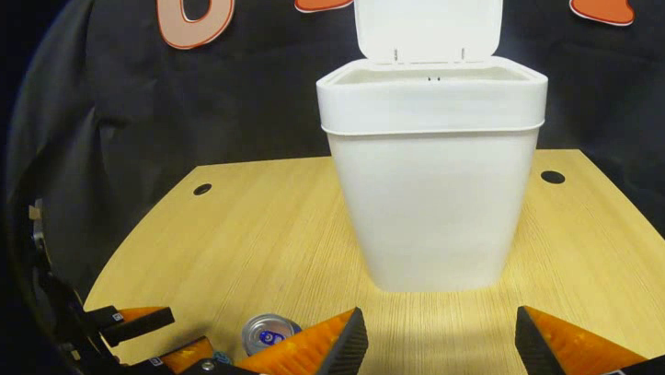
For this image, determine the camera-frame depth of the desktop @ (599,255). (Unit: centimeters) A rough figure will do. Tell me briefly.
Estimated at 27 cm.
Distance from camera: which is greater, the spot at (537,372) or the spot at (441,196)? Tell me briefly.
My answer is the spot at (441,196).
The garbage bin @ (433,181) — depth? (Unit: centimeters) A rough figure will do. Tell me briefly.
Depth: 23 cm.
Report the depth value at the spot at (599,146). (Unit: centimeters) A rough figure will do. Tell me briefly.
48 cm from the camera.
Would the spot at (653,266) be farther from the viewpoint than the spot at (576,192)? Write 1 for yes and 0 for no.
0
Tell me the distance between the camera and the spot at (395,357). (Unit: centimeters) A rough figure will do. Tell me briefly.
Somewhere near 26 cm.
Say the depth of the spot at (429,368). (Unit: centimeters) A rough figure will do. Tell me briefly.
The spot at (429,368) sits about 23 cm away.
